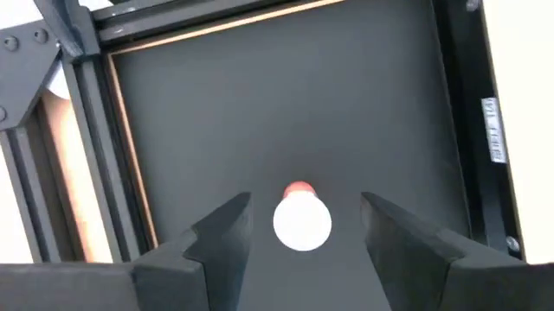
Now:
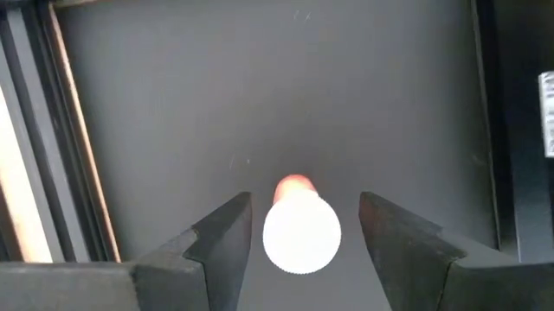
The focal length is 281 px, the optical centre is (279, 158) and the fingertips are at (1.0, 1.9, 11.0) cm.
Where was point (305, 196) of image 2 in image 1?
[304, 194]
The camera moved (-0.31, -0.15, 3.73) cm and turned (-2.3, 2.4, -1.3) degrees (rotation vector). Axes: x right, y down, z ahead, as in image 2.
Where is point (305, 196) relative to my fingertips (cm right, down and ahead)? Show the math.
Match in image 1: (304, 194)
Lens distortion: small, but there's too little parallax to triangulate reliably
Depth: about 9.8 cm
Right of the camera = (x - centre x) * depth / focal length = (305 - 279) * 9.8 / 281 = 0.9 cm
Down from the camera = (y - centre y) * depth / focal length = (196 - 158) * 9.8 / 281 = 1.3 cm
Offset = (right, down, depth) - fingertips = (0.9, 1.3, 9.8) - (1.0, 1.9, 11.0) = (-0.1, -0.6, -1.2) cm
Between the fingers? yes
